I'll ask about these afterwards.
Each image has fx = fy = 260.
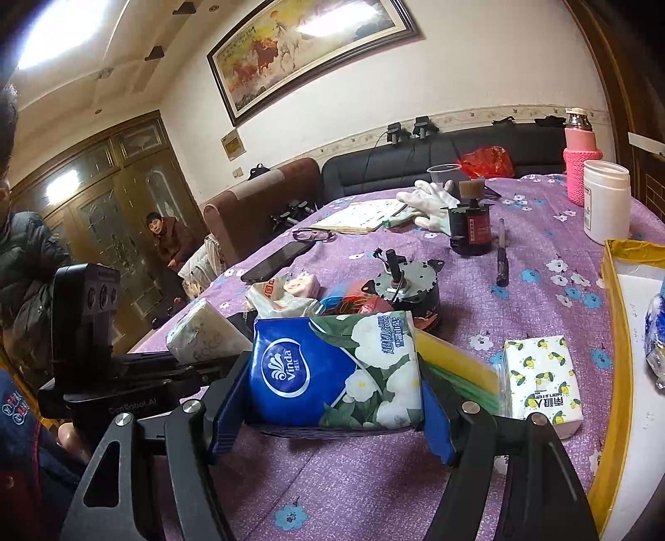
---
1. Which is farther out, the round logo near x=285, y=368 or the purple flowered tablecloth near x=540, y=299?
the purple flowered tablecloth
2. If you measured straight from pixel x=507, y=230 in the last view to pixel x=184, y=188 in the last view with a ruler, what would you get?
about 3579 millimetres
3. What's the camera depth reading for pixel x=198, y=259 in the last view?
about 1639 millimetres
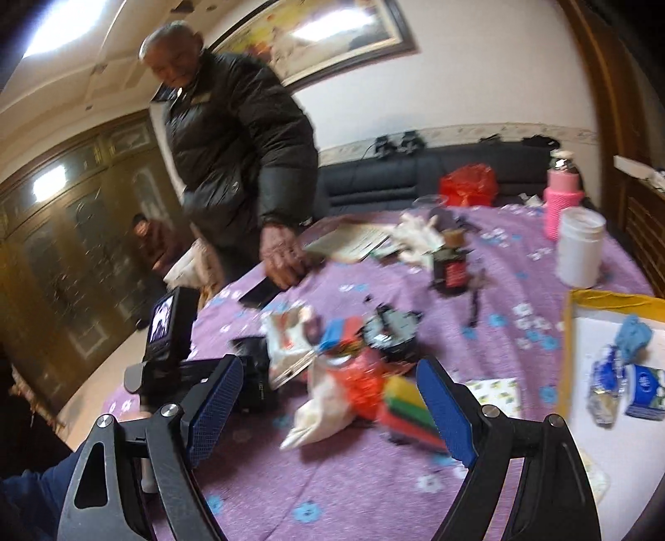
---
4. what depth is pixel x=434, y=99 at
about 1189 millimetres
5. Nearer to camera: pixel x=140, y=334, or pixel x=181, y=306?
pixel x=181, y=306
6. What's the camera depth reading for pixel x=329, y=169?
about 1699 millimetres
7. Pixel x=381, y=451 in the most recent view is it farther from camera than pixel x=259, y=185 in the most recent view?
no
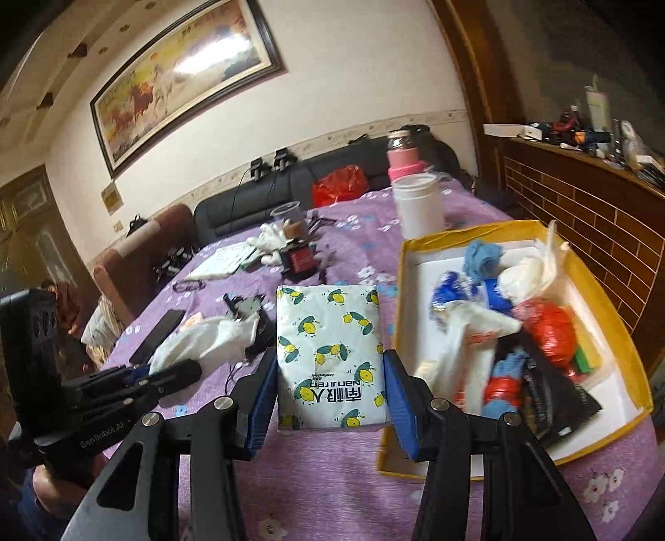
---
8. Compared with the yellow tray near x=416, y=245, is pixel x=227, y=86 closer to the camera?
no
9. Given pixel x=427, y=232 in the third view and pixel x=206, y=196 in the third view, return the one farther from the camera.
pixel x=206, y=196 in the third view
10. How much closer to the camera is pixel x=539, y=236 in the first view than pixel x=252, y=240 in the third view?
302 millimetres
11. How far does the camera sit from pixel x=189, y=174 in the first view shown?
about 2827 millimetres
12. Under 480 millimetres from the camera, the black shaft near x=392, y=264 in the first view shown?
yes
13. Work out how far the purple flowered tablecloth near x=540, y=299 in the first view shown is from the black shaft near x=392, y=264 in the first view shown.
about 155 millimetres
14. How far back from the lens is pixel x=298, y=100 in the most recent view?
about 1395 millimetres
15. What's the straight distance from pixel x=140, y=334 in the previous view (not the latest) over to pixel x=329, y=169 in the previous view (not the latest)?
about 2688 millimetres
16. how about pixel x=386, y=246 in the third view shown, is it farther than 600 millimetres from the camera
no
